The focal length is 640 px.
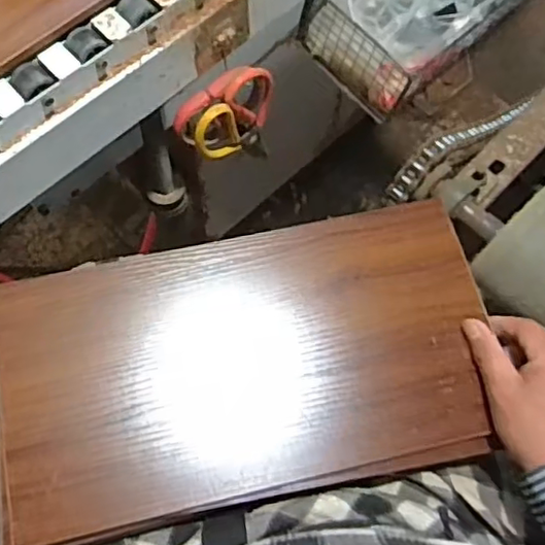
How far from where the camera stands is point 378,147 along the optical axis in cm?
154.4

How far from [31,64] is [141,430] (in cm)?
28.5

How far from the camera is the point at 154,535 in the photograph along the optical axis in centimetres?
50.1

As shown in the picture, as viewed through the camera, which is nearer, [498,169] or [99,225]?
[498,169]

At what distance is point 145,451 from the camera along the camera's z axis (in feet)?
1.603

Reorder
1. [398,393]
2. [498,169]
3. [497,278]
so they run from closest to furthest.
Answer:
1. [398,393]
2. [497,278]
3. [498,169]

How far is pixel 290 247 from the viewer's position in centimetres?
53.2

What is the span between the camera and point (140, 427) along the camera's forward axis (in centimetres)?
49.1

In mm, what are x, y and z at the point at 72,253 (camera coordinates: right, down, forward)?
(-447, -41, 1415)

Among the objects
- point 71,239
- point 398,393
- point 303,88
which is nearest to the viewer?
point 398,393

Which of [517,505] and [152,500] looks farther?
[517,505]

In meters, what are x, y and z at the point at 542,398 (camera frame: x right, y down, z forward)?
(0.191, 0.088, 0.480)

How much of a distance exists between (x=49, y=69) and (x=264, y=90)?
245 millimetres

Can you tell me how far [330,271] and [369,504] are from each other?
177 millimetres

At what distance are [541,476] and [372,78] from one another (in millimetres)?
374

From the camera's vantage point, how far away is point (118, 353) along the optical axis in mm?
493

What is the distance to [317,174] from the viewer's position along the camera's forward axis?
151.7cm

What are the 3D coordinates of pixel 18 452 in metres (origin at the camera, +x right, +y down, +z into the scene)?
(-0.183, 0.129, 0.464)

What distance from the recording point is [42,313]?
488 mm

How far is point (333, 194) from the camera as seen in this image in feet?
5.104

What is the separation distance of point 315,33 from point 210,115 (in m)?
0.148

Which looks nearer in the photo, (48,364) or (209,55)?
(48,364)

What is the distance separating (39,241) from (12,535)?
104.0cm
